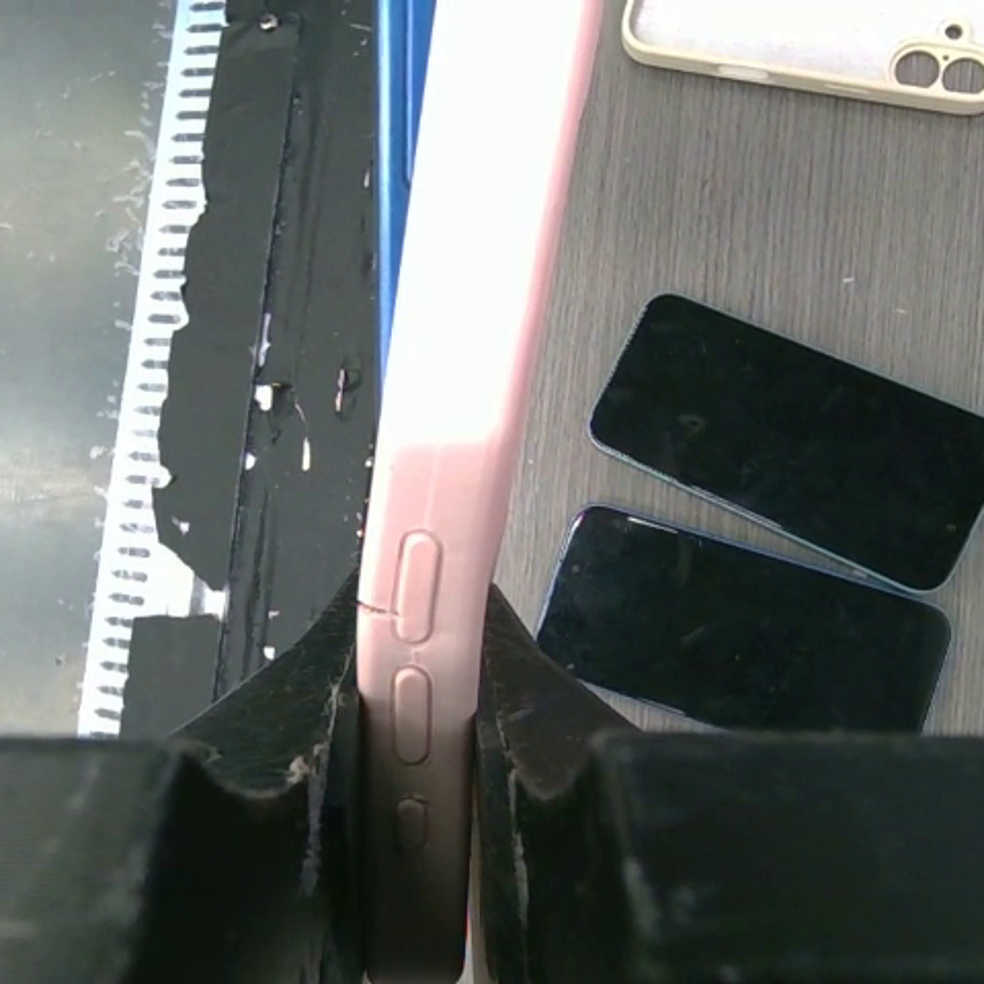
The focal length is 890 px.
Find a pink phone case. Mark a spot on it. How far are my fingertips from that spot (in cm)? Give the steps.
Where the fingertips would meet: pixel (423, 595), depth ≈ 14.9 cm
Pink phone case: pixel (511, 50), depth ≈ 6.8 cm
Forward = object depth - fingertip depth = 6.8 - 14.9 = -8.1 cm
Right of the fingertips ≈ 0.8 cm
Down from the fingertips ≈ -5.1 cm
Total distance = sqrt(forward^2 + right^2 + down^2) = sqrt((-8.1)^2 + 0.8^2 + (-5.1)^2) = 9.6 cm
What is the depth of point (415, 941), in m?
0.096
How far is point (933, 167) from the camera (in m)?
0.344
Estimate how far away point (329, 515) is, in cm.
39.3
